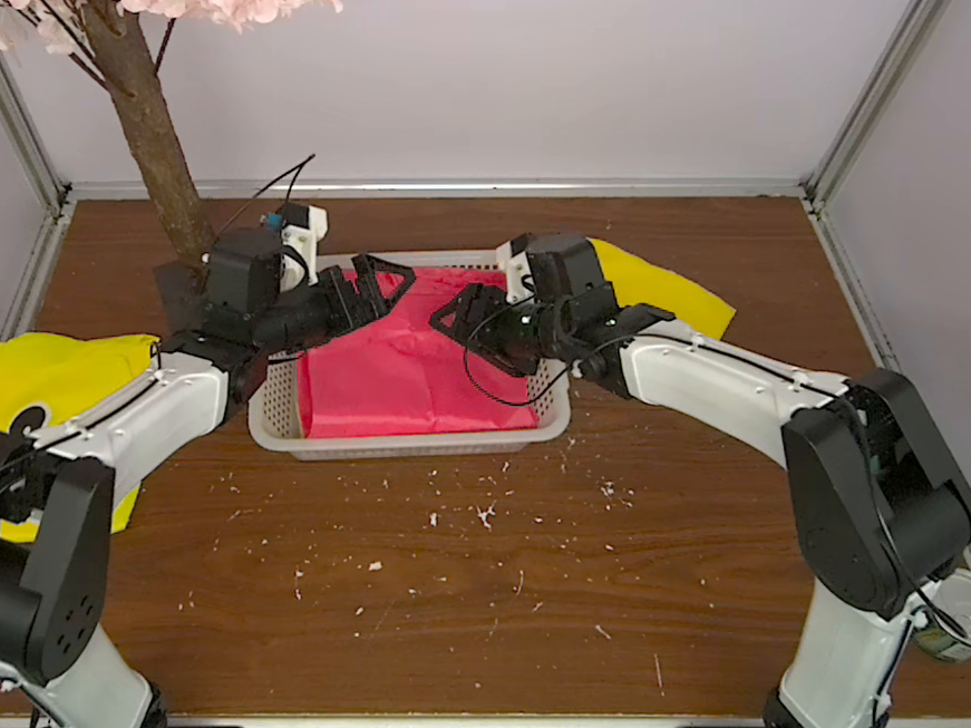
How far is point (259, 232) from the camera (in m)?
0.744
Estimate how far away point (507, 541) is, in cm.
89.0
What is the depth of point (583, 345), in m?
0.720
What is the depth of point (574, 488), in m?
0.931
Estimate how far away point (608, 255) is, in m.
1.144
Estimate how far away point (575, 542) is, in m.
0.889
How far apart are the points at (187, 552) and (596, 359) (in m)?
0.504
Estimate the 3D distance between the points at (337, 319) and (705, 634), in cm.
49.8
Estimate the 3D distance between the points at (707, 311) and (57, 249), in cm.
93.1
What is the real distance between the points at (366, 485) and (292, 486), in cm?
8.6
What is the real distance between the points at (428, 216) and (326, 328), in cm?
45.0
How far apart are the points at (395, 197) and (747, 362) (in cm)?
70.7
